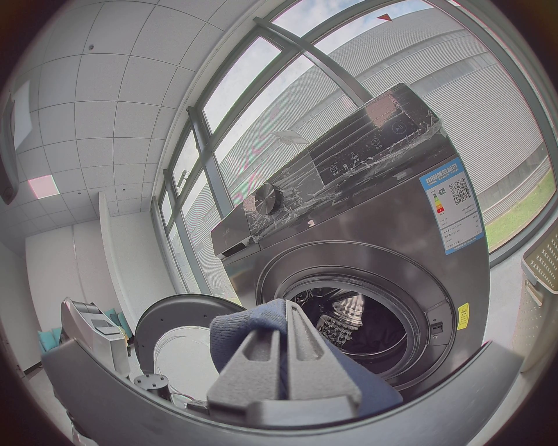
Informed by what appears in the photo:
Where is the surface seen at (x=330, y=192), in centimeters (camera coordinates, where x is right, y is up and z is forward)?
(7.8, 4.5, 22.0)

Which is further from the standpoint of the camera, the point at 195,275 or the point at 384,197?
the point at 195,275

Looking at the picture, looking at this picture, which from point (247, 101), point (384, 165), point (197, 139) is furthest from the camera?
point (197, 139)

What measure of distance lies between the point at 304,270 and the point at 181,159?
9.158ft

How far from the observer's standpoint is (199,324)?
324mm

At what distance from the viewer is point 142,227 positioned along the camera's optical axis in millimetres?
2922

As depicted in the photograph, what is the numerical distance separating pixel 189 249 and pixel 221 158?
168.4 cm

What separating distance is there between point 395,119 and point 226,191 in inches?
63.50

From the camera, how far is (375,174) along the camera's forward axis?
0.179 m

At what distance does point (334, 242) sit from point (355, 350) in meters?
0.391

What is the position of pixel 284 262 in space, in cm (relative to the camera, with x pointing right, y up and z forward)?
(1.0, -8.6, 31.6)

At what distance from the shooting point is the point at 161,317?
305 mm

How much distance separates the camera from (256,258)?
361 mm

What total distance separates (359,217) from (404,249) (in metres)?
0.082

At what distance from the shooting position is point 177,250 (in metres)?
2.867

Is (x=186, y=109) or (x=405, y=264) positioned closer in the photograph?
(x=405, y=264)

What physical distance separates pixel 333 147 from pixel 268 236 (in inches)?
8.17

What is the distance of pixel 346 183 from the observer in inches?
8.01

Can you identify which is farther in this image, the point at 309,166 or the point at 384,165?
the point at 309,166

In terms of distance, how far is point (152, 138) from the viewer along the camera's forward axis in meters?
1.724

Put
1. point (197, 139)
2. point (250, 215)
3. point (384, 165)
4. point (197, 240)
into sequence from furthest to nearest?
point (197, 240) > point (197, 139) > point (250, 215) > point (384, 165)

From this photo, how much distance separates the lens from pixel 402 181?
161mm

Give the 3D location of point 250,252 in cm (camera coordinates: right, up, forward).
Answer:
(-7.1, -7.6, 36.7)
